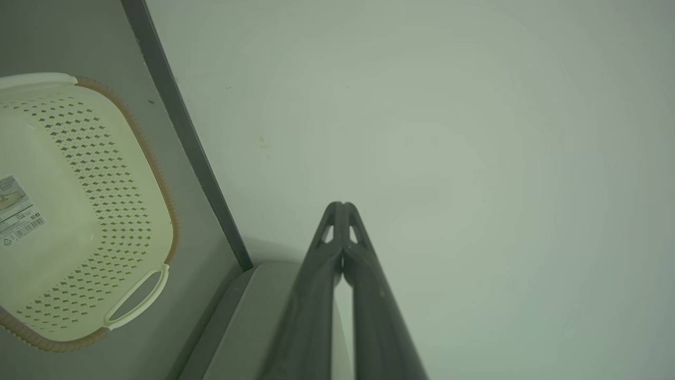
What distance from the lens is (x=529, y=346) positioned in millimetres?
816

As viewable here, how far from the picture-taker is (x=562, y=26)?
0.430m

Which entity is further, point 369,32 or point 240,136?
point 240,136

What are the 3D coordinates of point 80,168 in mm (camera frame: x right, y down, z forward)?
(-410, -56, 385)

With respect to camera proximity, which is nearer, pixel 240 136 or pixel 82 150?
pixel 82 150

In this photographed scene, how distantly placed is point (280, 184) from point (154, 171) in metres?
0.311

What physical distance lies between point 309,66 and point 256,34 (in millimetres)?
120

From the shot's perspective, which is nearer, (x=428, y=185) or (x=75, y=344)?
(x=75, y=344)

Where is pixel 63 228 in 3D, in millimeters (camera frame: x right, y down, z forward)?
(-451, 40, 393)

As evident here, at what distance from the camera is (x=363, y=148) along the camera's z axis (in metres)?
0.600

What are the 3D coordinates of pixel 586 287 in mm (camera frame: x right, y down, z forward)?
(666, 227, 664)

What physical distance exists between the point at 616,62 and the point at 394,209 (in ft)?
1.695

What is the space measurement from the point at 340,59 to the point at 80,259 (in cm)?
59.5

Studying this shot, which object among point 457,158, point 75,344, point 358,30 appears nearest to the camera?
point 75,344

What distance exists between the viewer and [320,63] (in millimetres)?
517

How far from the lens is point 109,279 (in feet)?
1.369

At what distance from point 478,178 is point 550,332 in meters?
0.589

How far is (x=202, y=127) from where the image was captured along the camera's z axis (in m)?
0.611

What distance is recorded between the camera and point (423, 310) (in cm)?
79.8

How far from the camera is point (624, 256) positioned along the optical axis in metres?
0.601

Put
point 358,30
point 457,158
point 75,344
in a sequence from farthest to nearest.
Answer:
1. point 457,158
2. point 358,30
3. point 75,344

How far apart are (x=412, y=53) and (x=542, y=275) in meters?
0.663

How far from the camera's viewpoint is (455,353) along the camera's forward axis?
884 millimetres
